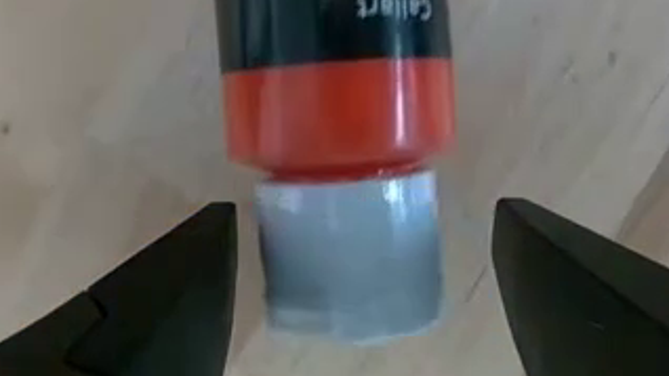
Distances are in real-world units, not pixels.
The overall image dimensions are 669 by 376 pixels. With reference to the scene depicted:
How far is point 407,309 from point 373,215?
1.5 centimetres

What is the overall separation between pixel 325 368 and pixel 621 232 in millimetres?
57

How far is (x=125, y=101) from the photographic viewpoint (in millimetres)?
119

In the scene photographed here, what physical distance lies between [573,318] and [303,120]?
0.141ft

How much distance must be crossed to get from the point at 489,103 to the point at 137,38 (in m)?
0.06

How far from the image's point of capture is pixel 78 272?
122 millimetres

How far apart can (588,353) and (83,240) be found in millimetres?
84

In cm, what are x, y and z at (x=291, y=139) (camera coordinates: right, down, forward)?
(-0.6, -0.7, 9.2)

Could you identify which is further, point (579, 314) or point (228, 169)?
point (228, 169)

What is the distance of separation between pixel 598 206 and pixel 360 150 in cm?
5.3

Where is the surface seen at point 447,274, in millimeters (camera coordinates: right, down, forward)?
(19, 15, 122)

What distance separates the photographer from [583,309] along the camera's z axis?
0.287 feet

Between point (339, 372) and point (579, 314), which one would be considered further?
point (339, 372)

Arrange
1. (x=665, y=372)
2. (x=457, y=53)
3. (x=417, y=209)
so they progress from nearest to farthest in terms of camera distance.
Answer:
(x=665, y=372), (x=417, y=209), (x=457, y=53)

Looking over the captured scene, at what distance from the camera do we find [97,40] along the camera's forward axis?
0.12m

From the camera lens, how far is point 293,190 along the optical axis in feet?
0.31

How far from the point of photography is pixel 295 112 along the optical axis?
0.297 feet

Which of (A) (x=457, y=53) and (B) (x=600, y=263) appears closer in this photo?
(B) (x=600, y=263)

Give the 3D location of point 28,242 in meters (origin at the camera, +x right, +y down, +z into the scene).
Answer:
(-0.055, 0.010, 0.122)

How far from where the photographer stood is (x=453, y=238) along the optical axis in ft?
0.40

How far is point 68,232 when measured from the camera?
0.399 feet

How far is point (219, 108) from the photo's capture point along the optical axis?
119mm

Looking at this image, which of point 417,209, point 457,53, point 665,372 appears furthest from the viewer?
point 457,53
